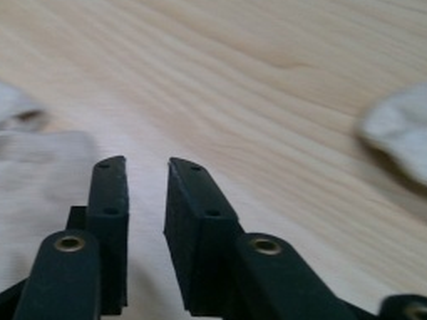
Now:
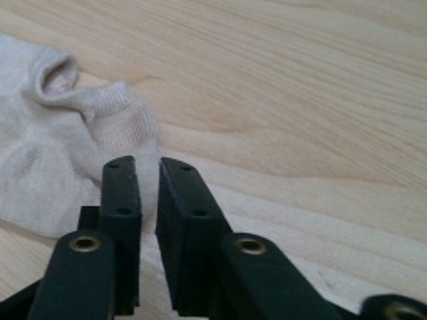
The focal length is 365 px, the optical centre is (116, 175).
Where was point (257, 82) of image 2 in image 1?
[405, 82]
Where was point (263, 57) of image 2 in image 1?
[410, 60]
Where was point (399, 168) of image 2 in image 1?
out of view
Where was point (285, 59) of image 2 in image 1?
out of view
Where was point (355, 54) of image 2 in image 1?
out of view
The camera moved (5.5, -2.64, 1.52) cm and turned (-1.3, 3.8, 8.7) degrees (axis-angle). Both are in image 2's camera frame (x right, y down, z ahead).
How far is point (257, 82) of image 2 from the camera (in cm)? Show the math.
Same point in image 1: (405, 82)
Lens distortion: small
With the camera's turn undone = (405, 82) rotated by (1.3, -3.8, -8.7) degrees = (353, 38)
Shift in x = 353 - 257 = 96 px
Pixels from centre = 353 - 116 = 237 px
Depth = (focal length × move right - pixels from centre × move ahead) / shift = (365 × 5.5 - 237 × 1.52) / 96 = (2007.5 - 360.24) / 96 = 1647.26 / 96 = 17.2 cm
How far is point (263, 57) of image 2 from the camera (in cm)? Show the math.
Same point in image 1: (410, 60)
Lens distortion: small
With the camera's turn undone = (410, 60) rotated by (1.3, -3.8, -8.7) degrees = (354, 17)
Shift in x = 354 - 263 = 91 px
Pixels from centre = 354 - 116 = 238 px
Depth = (focal length × move right - pixels from centre × move ahead) / shift = (365 × 5.5 - 238 × 1.52) / 91 = (2007.5 - 361.76) / 91 = 1645.74 / 91 = 18.1 cm
